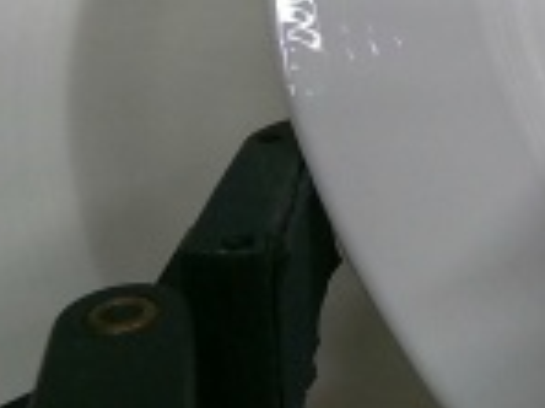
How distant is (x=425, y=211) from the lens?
86 millimetres

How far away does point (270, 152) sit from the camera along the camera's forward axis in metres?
0.092

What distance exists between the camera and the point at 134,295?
74 mm

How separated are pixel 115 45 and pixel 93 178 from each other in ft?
0.070

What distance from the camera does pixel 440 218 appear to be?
0.086 meters

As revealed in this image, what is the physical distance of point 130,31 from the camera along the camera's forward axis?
0.129 m

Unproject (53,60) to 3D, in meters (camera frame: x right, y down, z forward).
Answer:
(-0.030, -0.020, 0.118)

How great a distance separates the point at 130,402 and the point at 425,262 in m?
0.035

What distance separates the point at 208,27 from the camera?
137 millimetres

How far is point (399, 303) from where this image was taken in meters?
0.083

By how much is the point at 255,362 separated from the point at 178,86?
0.069 metres

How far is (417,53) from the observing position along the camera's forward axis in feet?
0.298

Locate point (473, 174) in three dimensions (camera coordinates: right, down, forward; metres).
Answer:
(0.023, -0.003, 0.088)

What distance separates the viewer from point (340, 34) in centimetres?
9.0

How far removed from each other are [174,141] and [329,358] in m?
0.040

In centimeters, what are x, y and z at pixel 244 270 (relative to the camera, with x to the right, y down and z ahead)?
(-0.2, 0.6, 7.3)
